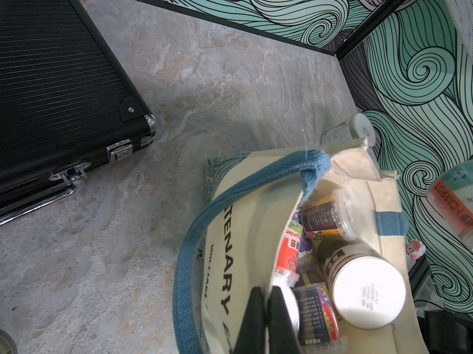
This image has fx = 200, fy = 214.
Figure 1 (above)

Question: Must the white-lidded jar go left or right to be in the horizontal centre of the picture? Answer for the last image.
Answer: Left.

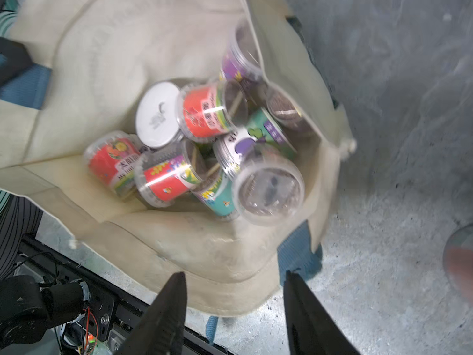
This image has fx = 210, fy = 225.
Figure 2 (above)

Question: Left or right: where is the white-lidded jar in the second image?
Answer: Left.

